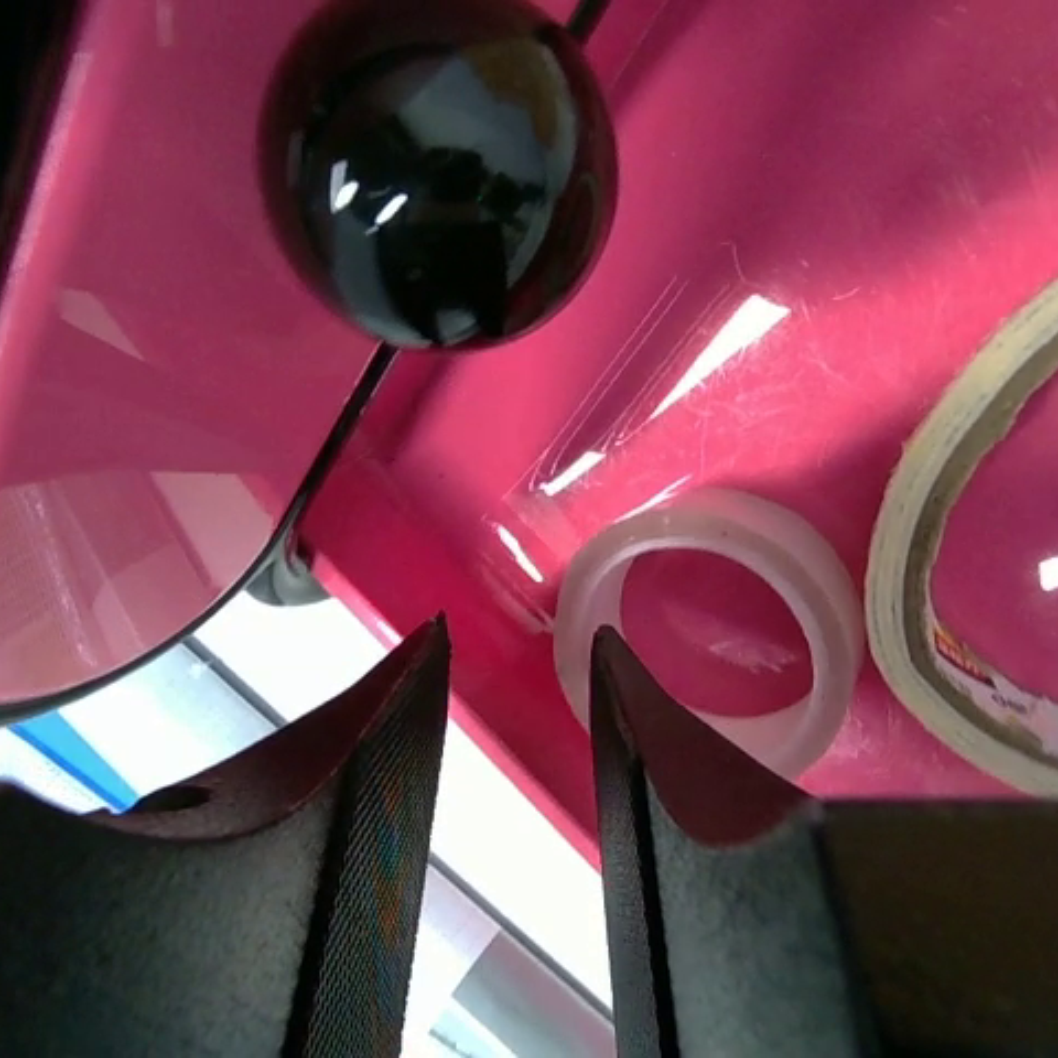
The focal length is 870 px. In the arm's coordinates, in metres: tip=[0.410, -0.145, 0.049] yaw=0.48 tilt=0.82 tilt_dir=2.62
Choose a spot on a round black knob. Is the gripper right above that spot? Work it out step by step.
Round black knob: pixel (437, 155)
Spot straight below the gripper: (551, 617)
Offset right in the image ≈ 0.031 m (measured parallel to the ground, though from here the point appears left of the landing spot)
Offset up in the image ≈ 0.065 m
Image right, in the arm's axes = (cos(yaw), sin(yaw)) = (cos(0.48), sin(0.48)) = (0.887, 0.462)
Image up, in the arm's axes = (-sin(yaw), cos(yaw)) = (-0.462, 0.887)
Move = offset right × image right + offset up × image up = 0.031 × (0.887, 0.462) + 0.065 × (-0.462, 0.887) = (-0.003, 0.072) m
New position = tip + move = (0.410, -0.145) + (-0.003, 0.072) = (0.407, -0.073) m
Distance to move = √((-0.003)² + 0.072²) = 0.072 m
Lined up (within 0.02 m)? 0.072 ≥ 0.02, so no
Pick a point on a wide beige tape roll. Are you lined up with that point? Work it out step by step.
Wide beige tape roll: pixel (1050, 748)
Spot straight below the gripper: (551, 617)
Offset right in the image ≈ 0.082 m
Offset up in the image ≈ -0.005 m
Image right, in the arm's axes = (cos(yaw), sin(yaw)) = (cos(0.48), sin(0.48)) = (0.887, 0.462)
Image up, in the arm's axes = (-sin(yaw), cos(yaw)) = (-0.462, 0.887)
Move = offset right × image right + offset up × image up = 0.082 × (0.887, 0.462) + (-0.005) × (-0.462, 0.887) = (0.075, 0.033) m
New position = tip + move = (0.410, -0.145) + (0.075, 0.033) = (0.485, -0.112) m
Distance to move = √(0.075² + 0.033²) = 0.082 m
Lined up (within 0.02 m)? 0.082 ≥ 0.02, so no
